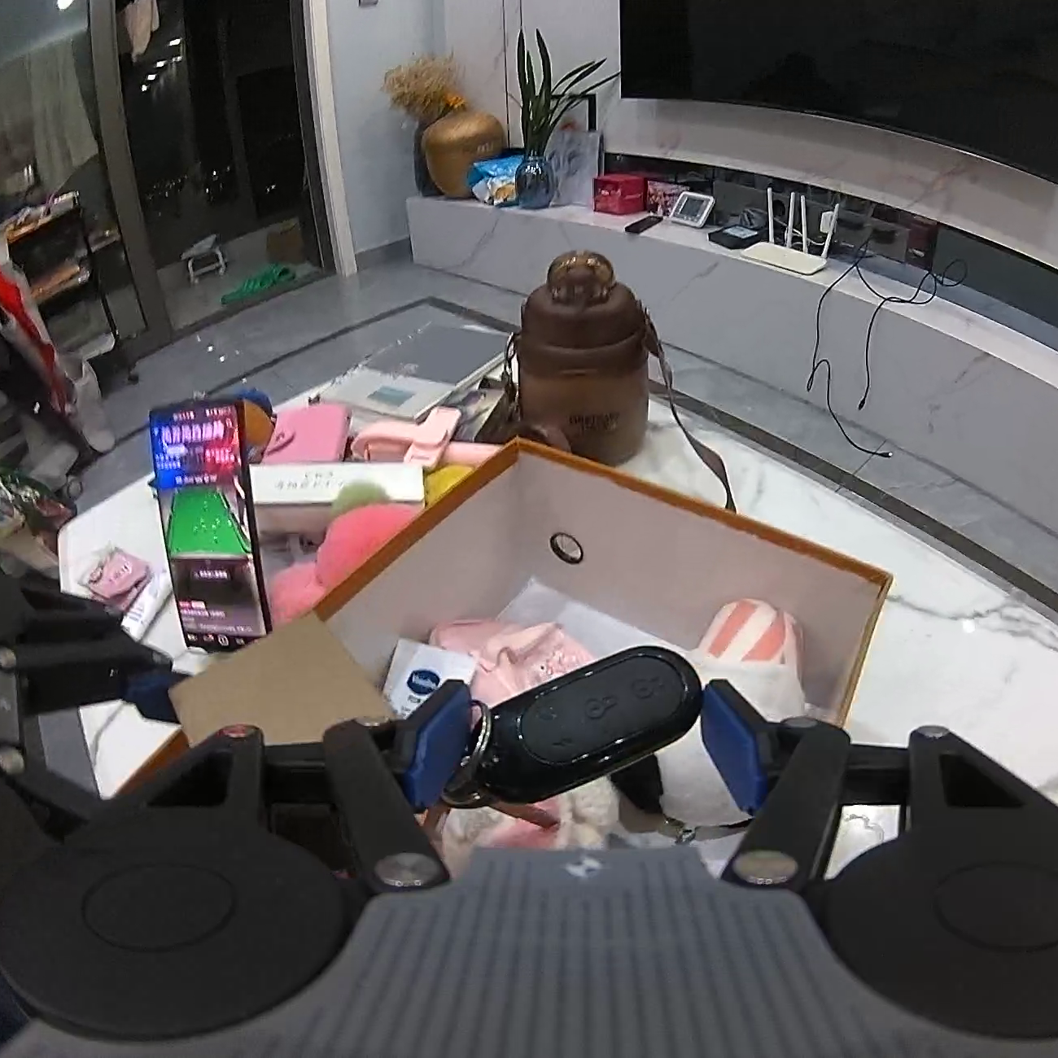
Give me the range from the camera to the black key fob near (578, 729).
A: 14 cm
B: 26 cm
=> A
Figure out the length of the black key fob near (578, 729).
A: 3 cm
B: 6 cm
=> B
